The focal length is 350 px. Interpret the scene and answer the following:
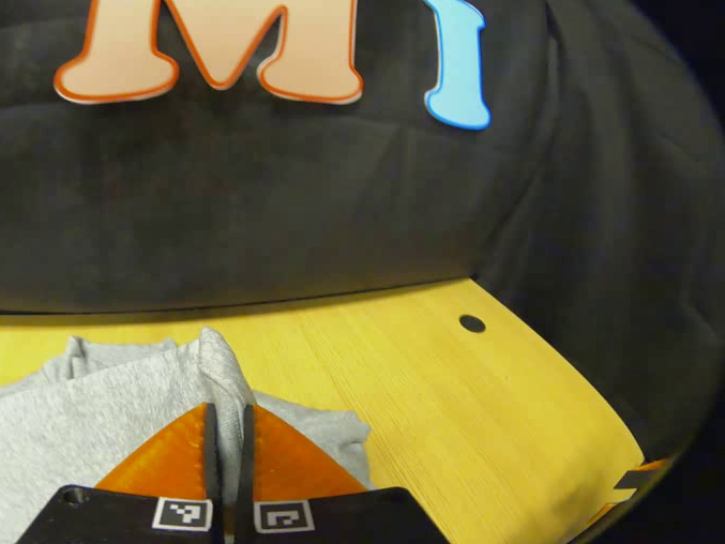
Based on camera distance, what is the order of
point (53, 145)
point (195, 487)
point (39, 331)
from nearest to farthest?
point (195, 487)
point (53, 145)
point (39, 331)

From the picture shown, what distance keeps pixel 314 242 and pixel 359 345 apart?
0.565 ft

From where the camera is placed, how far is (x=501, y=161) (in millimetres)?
570

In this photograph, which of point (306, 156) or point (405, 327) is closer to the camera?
point (306, 156)

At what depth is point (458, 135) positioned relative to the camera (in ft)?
1.542

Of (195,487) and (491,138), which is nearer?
(195,487)

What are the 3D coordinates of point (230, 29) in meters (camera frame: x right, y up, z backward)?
(-0.096, 0.262, -0.231)

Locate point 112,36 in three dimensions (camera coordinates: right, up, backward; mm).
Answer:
(-189, 241, -171)

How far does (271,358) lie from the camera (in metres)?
0.401

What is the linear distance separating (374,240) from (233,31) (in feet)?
1.160

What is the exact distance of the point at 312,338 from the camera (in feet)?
1.491

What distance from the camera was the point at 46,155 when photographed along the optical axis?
0.201 m

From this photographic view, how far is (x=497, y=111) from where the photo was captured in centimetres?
49.2

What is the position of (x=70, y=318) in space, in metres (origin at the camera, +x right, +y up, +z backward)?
(-0.376, -0.078, -0.326)

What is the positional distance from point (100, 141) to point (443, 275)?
0.625m

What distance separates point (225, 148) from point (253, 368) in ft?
0.945

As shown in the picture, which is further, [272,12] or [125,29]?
[272,12]

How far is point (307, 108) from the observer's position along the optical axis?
0.326m

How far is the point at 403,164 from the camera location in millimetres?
438

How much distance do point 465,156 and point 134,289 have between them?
527 mm

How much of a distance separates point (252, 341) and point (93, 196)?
279 millimetres

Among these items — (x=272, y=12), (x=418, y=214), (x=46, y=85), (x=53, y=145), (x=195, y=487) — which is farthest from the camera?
(x=418, y=214)

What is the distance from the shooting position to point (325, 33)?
10.98 inches
